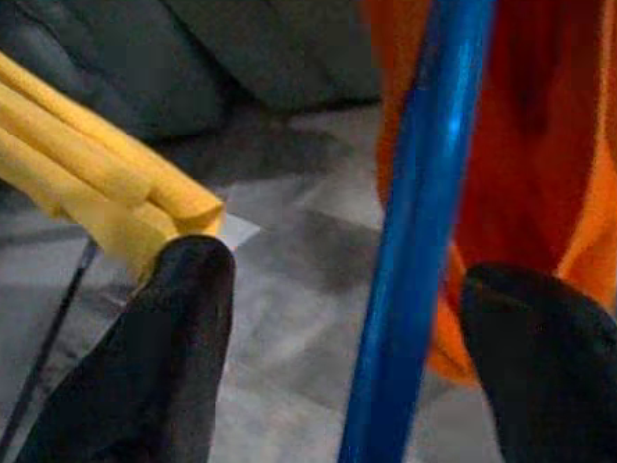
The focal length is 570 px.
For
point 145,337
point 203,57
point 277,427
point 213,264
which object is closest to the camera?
point 145,337

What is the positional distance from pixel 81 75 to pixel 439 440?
0.830 metres

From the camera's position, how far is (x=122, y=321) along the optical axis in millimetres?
72

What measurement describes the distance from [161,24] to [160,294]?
922mm

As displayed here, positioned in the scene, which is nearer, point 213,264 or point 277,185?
point 213,264

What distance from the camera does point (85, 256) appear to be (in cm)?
112.8

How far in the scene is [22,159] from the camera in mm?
571

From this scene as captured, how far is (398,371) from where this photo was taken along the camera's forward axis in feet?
0.294

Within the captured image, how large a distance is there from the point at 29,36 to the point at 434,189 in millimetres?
1004

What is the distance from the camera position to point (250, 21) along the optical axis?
872mm

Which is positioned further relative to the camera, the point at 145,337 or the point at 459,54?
the point at 459,54

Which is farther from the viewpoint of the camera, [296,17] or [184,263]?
[296,17]

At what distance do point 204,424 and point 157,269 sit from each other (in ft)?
0.080

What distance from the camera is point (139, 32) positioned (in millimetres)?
921

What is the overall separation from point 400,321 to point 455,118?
35 mm

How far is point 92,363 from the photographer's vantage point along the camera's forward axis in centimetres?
6.7

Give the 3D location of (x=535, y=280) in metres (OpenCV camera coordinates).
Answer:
(0.036, 0.008, 0.089)

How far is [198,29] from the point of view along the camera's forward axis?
910 mm

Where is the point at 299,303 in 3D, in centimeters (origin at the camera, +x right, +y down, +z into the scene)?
(-1.5, 11.5, 88.6)

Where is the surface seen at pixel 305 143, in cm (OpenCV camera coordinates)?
(-0.7, -16.3, 105.5)

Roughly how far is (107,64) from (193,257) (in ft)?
3.267

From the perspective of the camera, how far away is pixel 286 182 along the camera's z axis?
3.349 ft

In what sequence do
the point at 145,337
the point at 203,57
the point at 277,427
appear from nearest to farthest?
the point at 145,337
the point at 277,427
the point at 203,57
